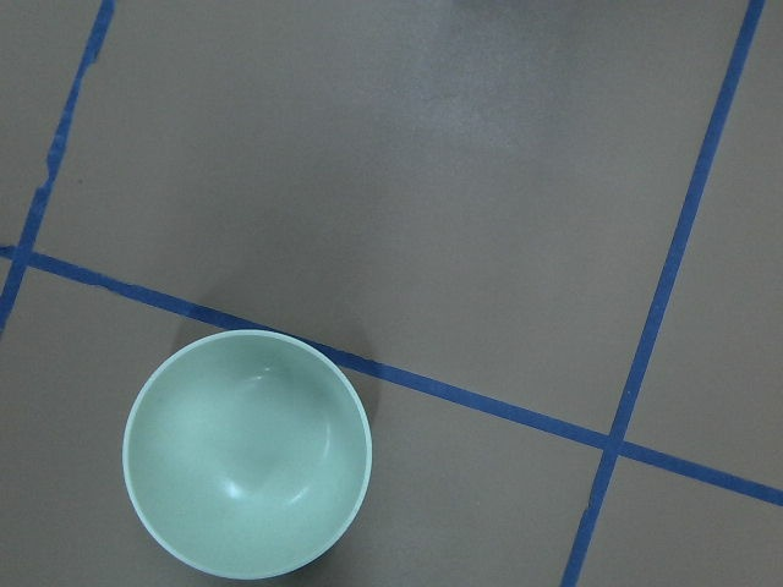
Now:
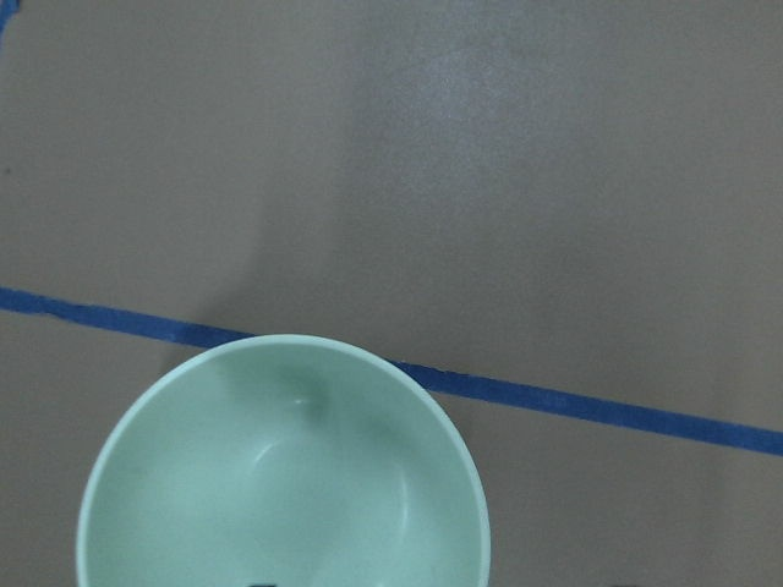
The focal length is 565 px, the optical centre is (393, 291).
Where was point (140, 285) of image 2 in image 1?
[167, 275]
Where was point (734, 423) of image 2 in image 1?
[550, 416]
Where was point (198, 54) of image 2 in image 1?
[223, 114]
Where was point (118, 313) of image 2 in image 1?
[150, 292]
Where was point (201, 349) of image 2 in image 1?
[205, 323]
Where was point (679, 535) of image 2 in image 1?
[503, 481]
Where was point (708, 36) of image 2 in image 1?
[583, 151]
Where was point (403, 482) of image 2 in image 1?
[328, 427]
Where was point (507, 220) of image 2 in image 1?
[423, 263]
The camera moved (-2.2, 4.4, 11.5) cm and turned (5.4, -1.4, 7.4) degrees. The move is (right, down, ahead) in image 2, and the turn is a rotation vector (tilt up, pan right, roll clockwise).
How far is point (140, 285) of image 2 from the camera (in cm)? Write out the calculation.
In image 1: (167, 275)
Lens distortion: small
Corrected for the turn = (167, 275) rotated by (-5.4, 1.4, -7.4) degrees = (185, 356)
Disparity in y = 356 - 285 = 71 px
Pixels from centre = 356 - 291 = 65 px
Depth = (focal length * move down - pixels from centre * move ahead) / disparity = (565 * 4.4 - 65 * 11.5) / 71 = (2486 - 747.5) / 71 = 1738.5 / 71 = 24.5 cm
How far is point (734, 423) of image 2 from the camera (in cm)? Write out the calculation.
In image 1: (550, 416)
Lens distortion: small
Corrected for the turn = (550, 416) rotated by (-5.4, 1.4, -7.4) degrees = (588, 451)
Disparity in x = 588 - 734 = -146 px
Pixels from centre = 588 - 393 = 195 px
Depth = (focal length * move right - pixels from centre * move ahead) / disparity = (565 * (-2.2) - 195 * 11.5) / (-146) = (-1243 - 2242.5) / (-146) = -3485.5 / (-146) = 23.9 cm
